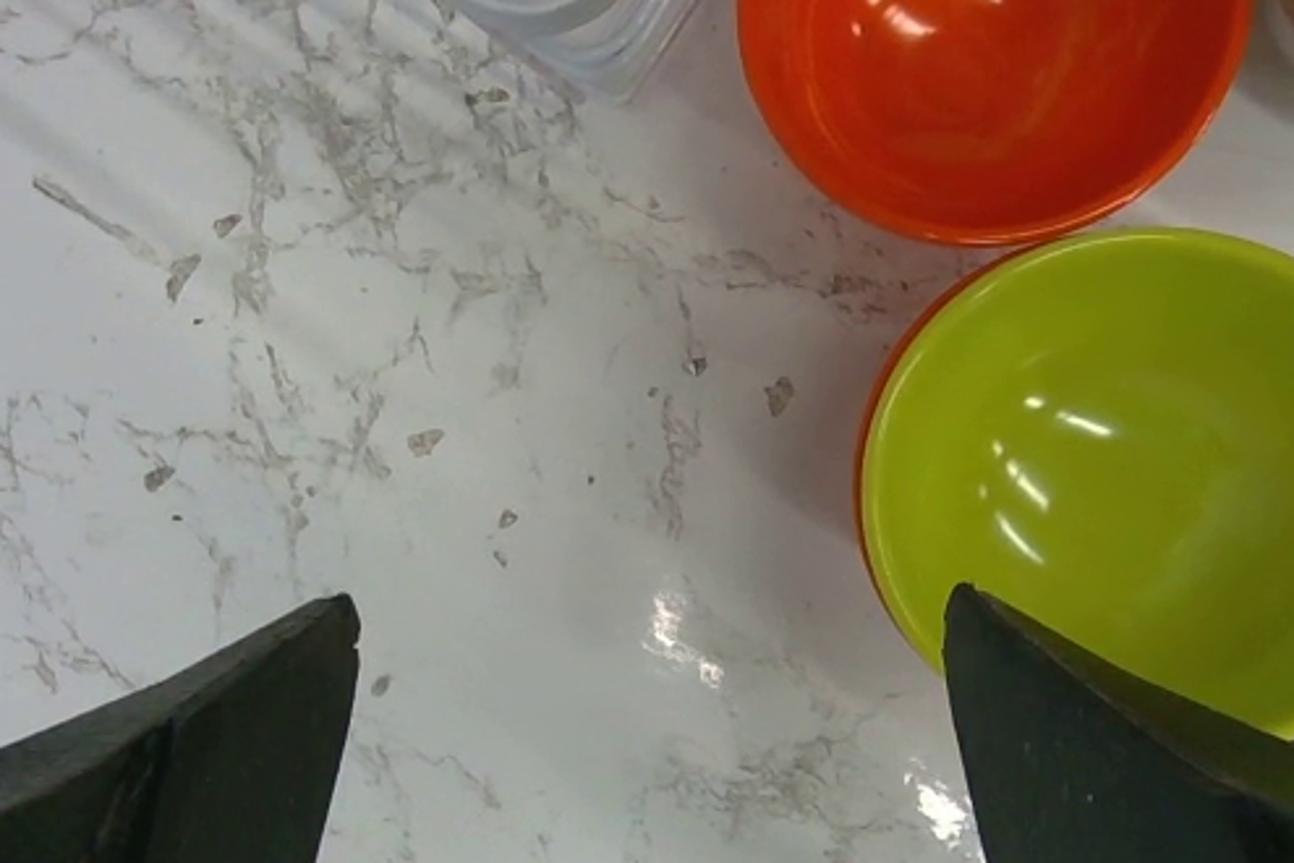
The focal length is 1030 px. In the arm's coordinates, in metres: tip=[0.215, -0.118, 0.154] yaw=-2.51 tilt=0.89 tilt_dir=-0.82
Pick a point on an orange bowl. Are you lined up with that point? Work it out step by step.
Orange bowl: at (994, 43)
Spot straight below the gripper: (728, 553)
Gap right in the picture ~ 0.071 m
Gap up in the picture ~ 0.131 m
Picture right, in the arm's axes = (cos(yaw), sin(yaw)) = (cos(-2.51), sin(-2.51)) = (-0.807, -0.590)
Picture up, in the arm's axes = (-sin(yaw), cos(yaw)) = (0.590, -0.807)
Move = gap right * picture right + gap up * picture up = 0.071 * (-0.807, -0.590) + 0.131 * (0.590, -0.807) = (0.020, -0.148) m
Goal = tip + move = (0.215, -0.118) + (0.020, -0.148) = (0.235, -0.266) m
Length of the move = sqrt(0.020**2 + (-0.148)**2) = 0.149 m
Lined up (within 0.02 m)? 0.149 >= 0.02, so no
